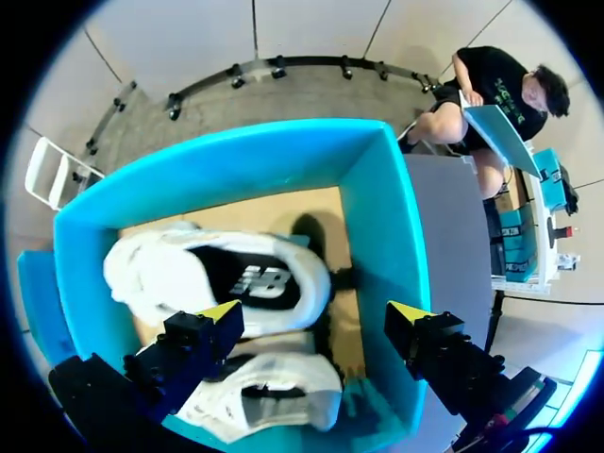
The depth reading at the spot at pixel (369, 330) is 21 cm.
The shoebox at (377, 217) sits 16 cm from the camera.
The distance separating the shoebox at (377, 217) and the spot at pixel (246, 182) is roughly 13 cm.
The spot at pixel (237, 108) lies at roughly 104 cm from the camera.
